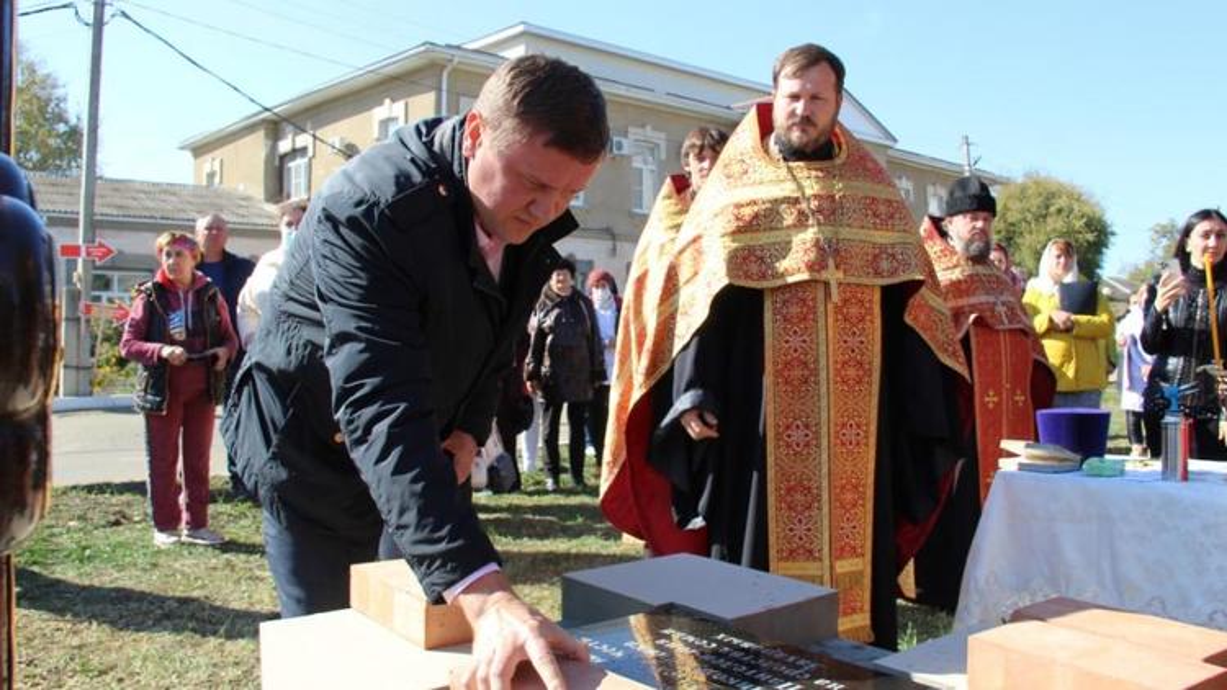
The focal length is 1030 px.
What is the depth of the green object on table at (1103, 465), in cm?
347.8
